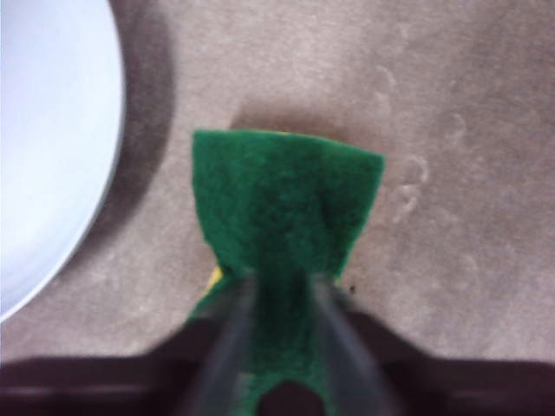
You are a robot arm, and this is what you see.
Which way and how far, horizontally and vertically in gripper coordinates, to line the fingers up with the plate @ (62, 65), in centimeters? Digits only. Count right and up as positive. (-9.0, 6.8)
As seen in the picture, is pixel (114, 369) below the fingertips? yes
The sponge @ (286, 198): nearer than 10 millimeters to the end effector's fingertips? no
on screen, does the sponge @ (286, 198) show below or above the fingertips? above
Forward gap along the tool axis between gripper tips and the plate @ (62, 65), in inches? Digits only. 2.2
